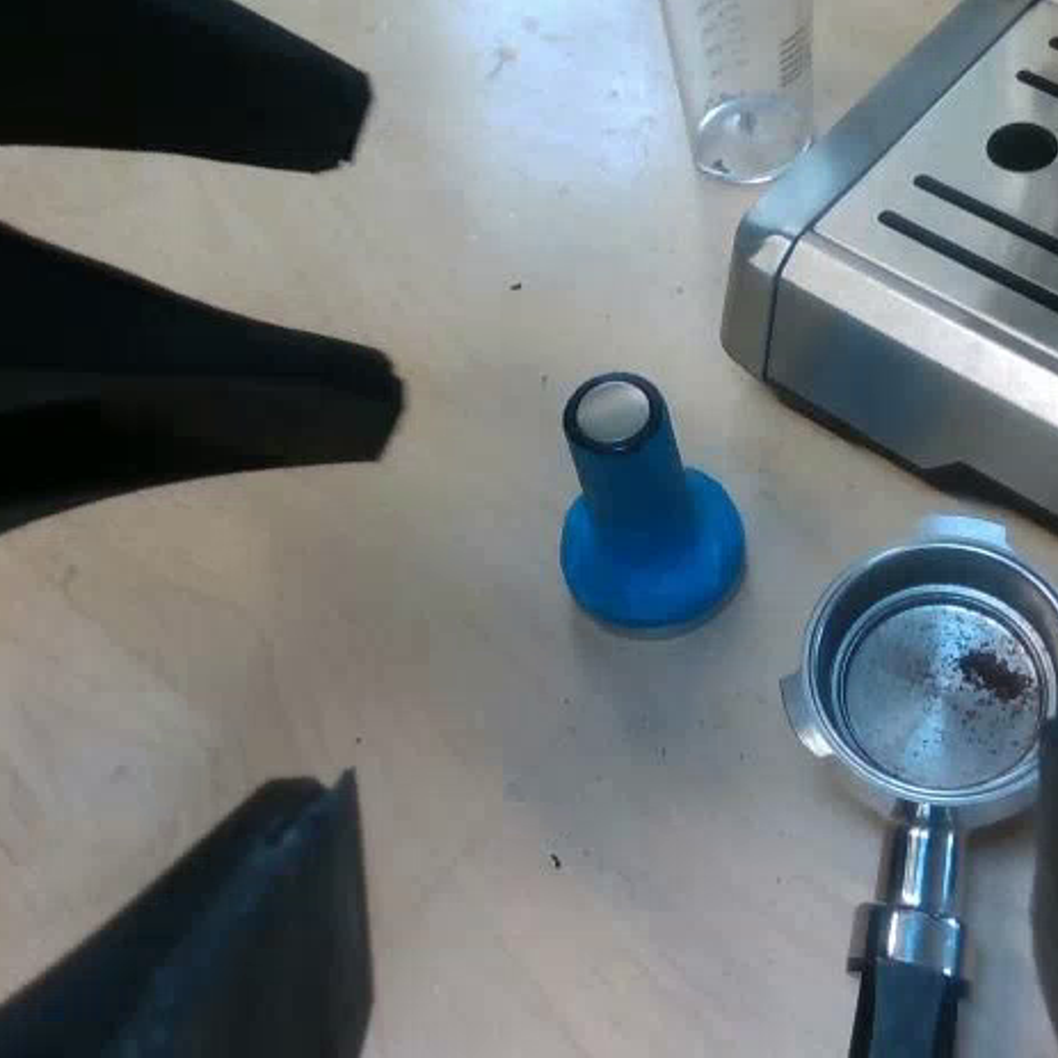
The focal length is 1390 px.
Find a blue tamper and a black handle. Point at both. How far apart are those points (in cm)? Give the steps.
Blue tamper: pixel (652, 531), depth ≈ 35.4 cm
Black handle: pixel (906, 1002), depth ≈ 28.5 cm
Offset in the image plane ≈ 10.9 cm
Depth offset = 35.4 − 28.5 = 6.9 cm
Straight-line distance = √(offset in the image plane² + depth offset²) = √(10.9² + 6.9²) = 12.9 cm
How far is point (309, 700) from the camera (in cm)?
37.9
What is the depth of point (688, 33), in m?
0.416
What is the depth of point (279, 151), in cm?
28.1
